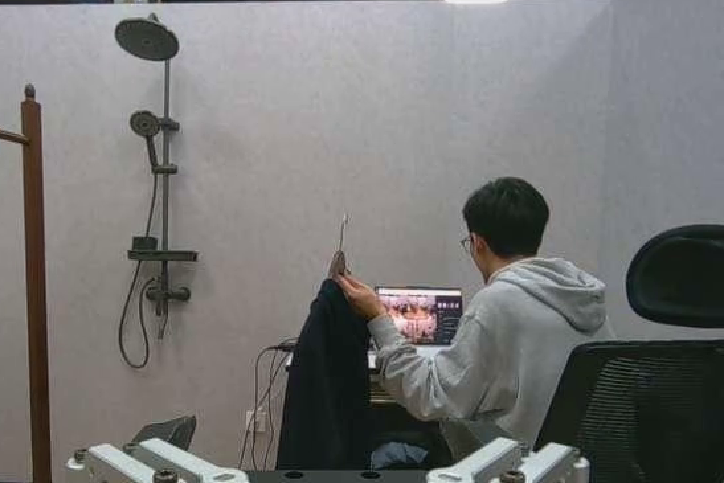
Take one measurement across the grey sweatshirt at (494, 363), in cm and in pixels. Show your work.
Real size ~ 48.0 cm
Opposite edges: (400, 402), (606, 319)
Size in pixels = sqrt((606 - 400)**2 + (402 - 319)**2) = 222 px
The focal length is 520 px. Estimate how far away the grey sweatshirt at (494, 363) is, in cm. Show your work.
Depth = focal length * real size / size in pixels = 520 * 48.0 / 222 = 112.4 cm
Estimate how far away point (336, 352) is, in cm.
119.2
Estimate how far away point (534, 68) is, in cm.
209.7
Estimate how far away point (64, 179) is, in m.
2.262
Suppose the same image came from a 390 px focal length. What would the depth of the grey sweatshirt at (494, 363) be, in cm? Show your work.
Depth = focal length * real size / size in pixels = 390 * 48.0 / 222 = 84.3 cm
